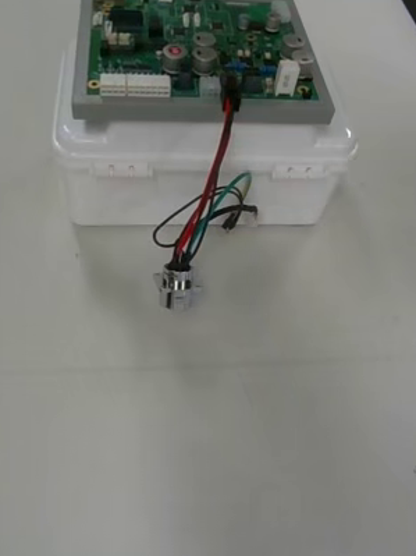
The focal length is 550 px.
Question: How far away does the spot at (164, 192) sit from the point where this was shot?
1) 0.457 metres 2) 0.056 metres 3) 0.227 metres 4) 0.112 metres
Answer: 1

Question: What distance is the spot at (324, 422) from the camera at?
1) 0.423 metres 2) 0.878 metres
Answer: 1

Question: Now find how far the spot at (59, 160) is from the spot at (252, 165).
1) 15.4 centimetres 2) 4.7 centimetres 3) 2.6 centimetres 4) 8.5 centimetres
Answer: 1

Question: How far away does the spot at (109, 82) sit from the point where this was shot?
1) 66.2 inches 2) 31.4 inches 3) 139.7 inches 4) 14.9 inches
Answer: 4

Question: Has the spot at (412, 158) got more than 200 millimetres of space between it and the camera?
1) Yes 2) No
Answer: 1

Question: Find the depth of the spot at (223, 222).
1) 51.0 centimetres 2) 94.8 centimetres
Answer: 1

